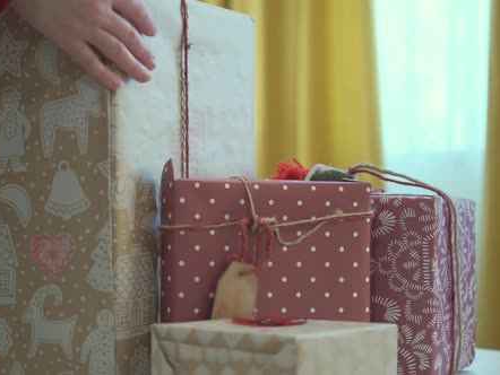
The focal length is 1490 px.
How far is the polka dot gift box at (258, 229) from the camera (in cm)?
135.0
